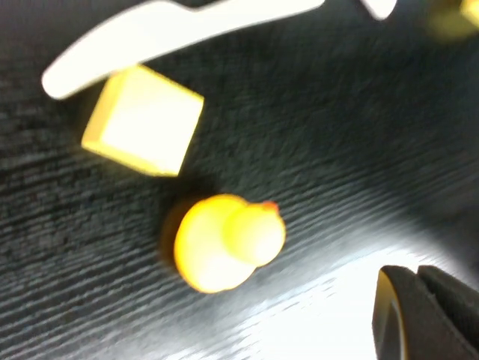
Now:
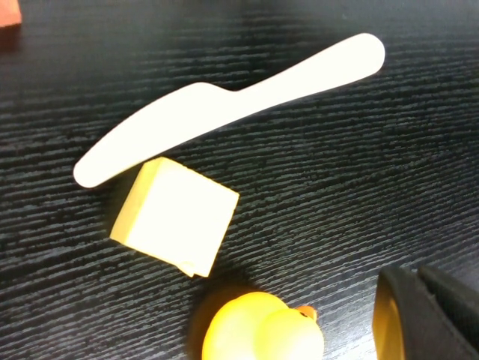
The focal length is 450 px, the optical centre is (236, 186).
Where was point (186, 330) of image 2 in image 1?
[159, 231]
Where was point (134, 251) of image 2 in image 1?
[105, 159]
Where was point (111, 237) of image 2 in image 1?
[82, 142]
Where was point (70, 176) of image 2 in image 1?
[39, 87]
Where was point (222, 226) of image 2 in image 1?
[189, 128]
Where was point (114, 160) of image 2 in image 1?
[80, 71]
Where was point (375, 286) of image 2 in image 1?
[327, 194]
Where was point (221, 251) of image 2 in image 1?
[187, 160]
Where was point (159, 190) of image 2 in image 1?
[126, 90]
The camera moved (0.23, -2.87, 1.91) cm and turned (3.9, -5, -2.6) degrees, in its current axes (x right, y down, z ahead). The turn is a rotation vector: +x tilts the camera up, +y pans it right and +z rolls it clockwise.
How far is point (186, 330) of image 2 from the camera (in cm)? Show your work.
In image 1: (159, 231)
Lens distortion: small
Without the rotation = (159, 231) rotated by (-3.9, 5, 2.6) degrees = (196, 259)
Shift in y = 259 - 330 = -71 px
Pixels from centre = 259 - 186 = 73 px
Depth = (focal length · move down - pixels from centre · move ahead) / shift = (450 · (-2.87) - 73 · 1.91) / (-71) = (-1291.5 - 139.43) / (-71) = -1430.93 / (-71) = 20.2 cm
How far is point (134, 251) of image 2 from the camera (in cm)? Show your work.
In image 1: (105, 159)
Lens distortion: small
Without the rotation = (105, 159) rotated by (-3.9, 5, 2.6) degrees = (148, 185)
Shift in y = 185 - 251 = -66 px
Pixels from centre = 185 - 186 = -1 px
Depth = (focal length · move down - pixels from centre · move ahead) / shift = (450 · (-2.87) - (-1) · 1.91) / (-66) = (-1291.5 - (-1.91)) / (-66) = -1289.59 / (-66) = 19.5 cm
